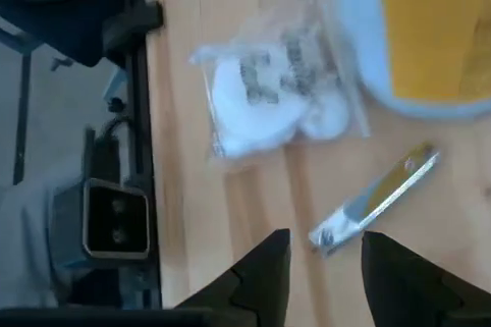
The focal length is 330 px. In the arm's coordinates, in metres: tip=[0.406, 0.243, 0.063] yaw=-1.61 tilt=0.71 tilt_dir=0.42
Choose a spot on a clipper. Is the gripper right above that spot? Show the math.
Clipper: at (374, 199)
Spot straight below the gripper: (363, 253)
Error right in the picture: about 0.008 m
Error up in the picture: about 0.027 m
Picture right, in the arm's axes = (cos(yaw), sin(yaw)) = (cos(-1.61), sin(-1.61)) = (-0.039, -0.999)
Picture up, in the arm's axes = (-sin(yaw), cos(yaw)) = (0.999, -0.039)
Move = error right * picture right + error up * picture up = 0.008 * (-0.039, -0.999) + 0.027 * (0.999, -0.039) = (0.027, -0.009) m
New position = tip + move = (0.406, 0.243) + (0.027, -0.009) = (0.433, 0.234) m
Length of the move = sqrt(0.027^2 + (-0.009)^2) = 0.028 m
Lined up (within 0.02 m)? 0.028 >= 0.02, so no
